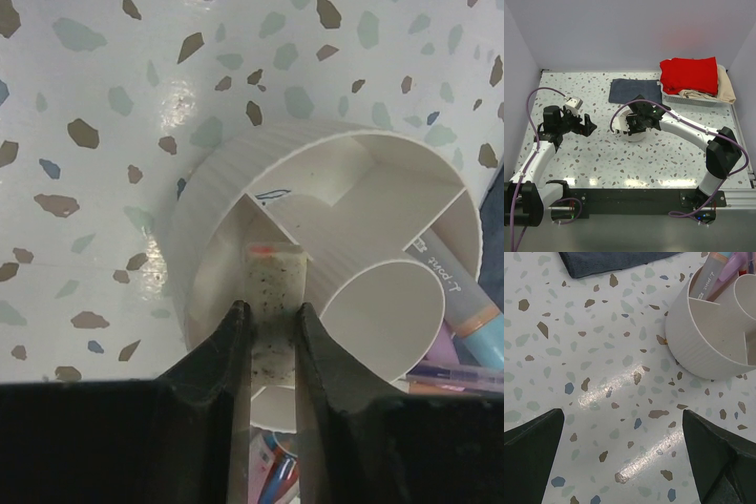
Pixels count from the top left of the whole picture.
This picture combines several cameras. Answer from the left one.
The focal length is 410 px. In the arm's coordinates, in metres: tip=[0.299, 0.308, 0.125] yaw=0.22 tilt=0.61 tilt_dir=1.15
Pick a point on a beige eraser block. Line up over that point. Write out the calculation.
Beige eraser block: pixel (274, 282)
Going straight down, the gripper lands at: (273, 307)
Error right in the picture: about -0.004 m
Error up in the picture: about 0.016 m
Picture right, in the arm's axes = (cos(yaw), sin(yaw)) = (cos(0.22), sin(0.22)) = (0.976, 0.218)
Picture up, in the arm's axes = (-sin(yaw), cos(yaw)) = (-0.218, 0.976)
Move = error right * picture right + error up * picture up = -0.004 * (0.976, 0.218) + 0.016 * (-0.218, 0.976) = (-0.007, 0.015) m
Goal = tip + move = (0.299, 0.308) + (-0.007, 0.015) = (0.292, 0.323) m
Distance to move = sqrt((-0.007)^2 + 0.015^2) = 0.017 m
Lined up already (within 0.02 m)? 0.017 < 0.02, so yes
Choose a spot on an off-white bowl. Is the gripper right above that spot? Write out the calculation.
Off-white bowl: pixel (214, 215)
Going straight down, the gripper lands at: (273, 307)
Error right in the picture: about -0.013 m
Error up in the picture: about 0.029 m
Picture right, in the arm's axes = (cos(yaw), sin(yaw)) = (cos(0.22), sin(0.22)) = (0.976, 0.218)
Picture up, in the arm's axes = (-sin(yaw), cos(yaw)) = (-0.218, 0.976)
Move = error right * picture right + error up * picture up = -0.013 * (0.976, 0.218) + 0.029 * (-0.218, 0.976) = (-0.019, 0.025) m
Goal = tip + move = (0.299, 0.308) + (-0.019, 0.025) = (0.280, 0.333) m
Distance to move = sqrt((-0.019)^2 + 0.025^2) = 0.031 m
Lined up (within 0.02 m)? 0.031 >= 0.02, so no
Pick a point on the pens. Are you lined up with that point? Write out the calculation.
Pens: pixel (479, 341)
Going straight down, the gripper lands at: (273, 307)
Error right in the picture: about 0.103 m
Error up in the picture: about -0.038 m
Picture right, in the arm's axes = (cos(yaw), sin(yaw)) = (cos(0.22), sin(0.22)) = (0.976, 0.218)
Picture up, in the arm's axes = (-sin(yaw), cos(yaw)) = (-0.218, 0.976)
Move = error right * picture right + error up * picture up = 0.103 * (0.976, 0.218) + (-0.038) * (-0.218, 0.976) = (0.109, -0.015) m
Goal = tip + move = (0.299, 0.308) + (0.109, -0.015) = (0.408, 0.293) m
Distance to move = sqrt(0.109^2 + (-0.015)^2) = 0.110 m
Lined up (within 0.02 m)? 0.110 >= 0.02, so no
